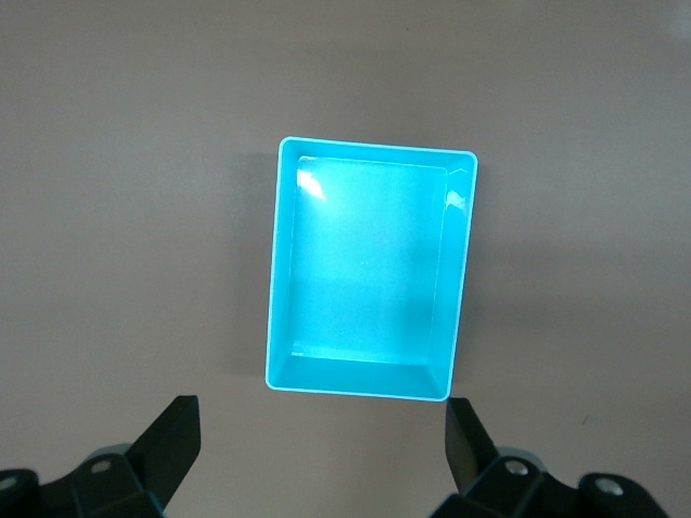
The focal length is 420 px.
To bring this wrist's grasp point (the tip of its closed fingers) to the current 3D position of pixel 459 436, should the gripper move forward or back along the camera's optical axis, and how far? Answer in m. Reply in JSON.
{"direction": "back", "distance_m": 0.034}

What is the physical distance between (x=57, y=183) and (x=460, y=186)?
0.576 meters

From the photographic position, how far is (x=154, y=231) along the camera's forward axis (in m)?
0.616

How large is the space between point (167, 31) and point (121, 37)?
6.5 cm

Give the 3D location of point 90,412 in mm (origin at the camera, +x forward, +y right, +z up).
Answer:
(651, -406, -234)

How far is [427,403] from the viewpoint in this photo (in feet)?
2.151

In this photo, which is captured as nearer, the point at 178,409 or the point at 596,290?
the point at 178,409

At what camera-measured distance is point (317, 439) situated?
66.1 centimetres

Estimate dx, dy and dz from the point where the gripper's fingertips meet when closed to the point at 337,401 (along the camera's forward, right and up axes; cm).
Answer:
(48.9, -0.8, -15.4)

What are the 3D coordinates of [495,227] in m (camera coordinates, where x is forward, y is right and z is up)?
(0.621, 0.217, 0.054)

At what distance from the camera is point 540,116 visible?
23.66 inches

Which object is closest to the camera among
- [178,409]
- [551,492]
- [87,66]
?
[551,492]

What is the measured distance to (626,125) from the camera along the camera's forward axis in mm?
604

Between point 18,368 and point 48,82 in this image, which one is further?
point 18,368

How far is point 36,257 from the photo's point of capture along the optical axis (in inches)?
24.32

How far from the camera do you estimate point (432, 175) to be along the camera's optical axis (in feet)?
1.999

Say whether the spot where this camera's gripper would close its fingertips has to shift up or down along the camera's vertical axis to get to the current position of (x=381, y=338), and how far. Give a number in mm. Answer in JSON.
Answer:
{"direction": "down", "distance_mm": 52}

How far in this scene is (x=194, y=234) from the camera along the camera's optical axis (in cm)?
61.7

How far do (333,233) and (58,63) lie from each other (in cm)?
45.3

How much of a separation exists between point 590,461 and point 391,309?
41.5cm

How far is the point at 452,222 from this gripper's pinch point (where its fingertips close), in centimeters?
45.9

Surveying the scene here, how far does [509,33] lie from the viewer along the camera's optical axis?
0.586 metres

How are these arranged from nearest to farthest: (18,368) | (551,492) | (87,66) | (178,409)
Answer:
1. (551,492)
2. (178,409)
3. (87,66)
4. (18,368)

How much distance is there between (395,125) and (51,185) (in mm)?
508

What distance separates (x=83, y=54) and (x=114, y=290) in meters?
0.338

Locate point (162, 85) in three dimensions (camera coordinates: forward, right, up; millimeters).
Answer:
(589, -265, 253)
